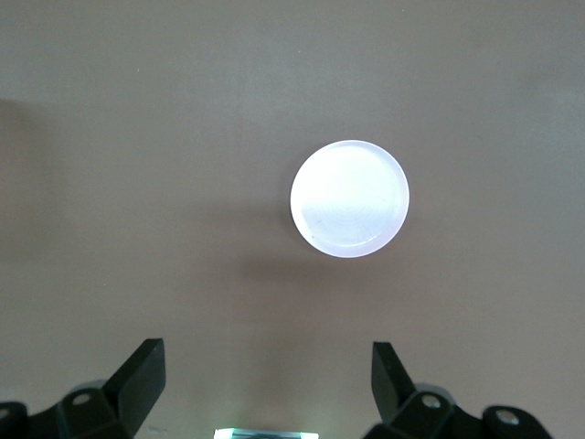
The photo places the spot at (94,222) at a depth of 57.2 cm.
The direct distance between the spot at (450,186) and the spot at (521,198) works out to 12.2 cm.
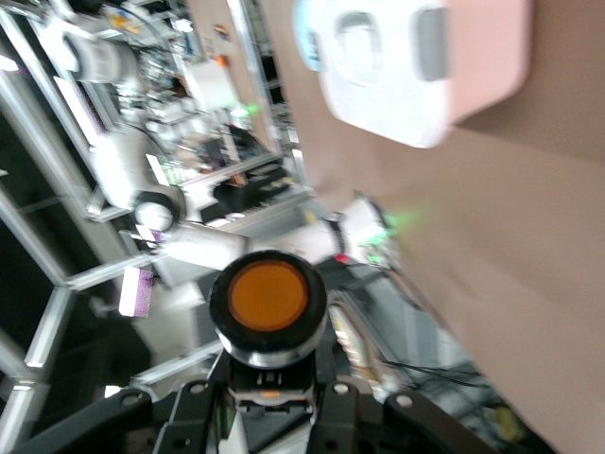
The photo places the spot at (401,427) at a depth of 10.2 cm.
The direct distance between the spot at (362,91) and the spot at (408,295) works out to 71.0 cm.
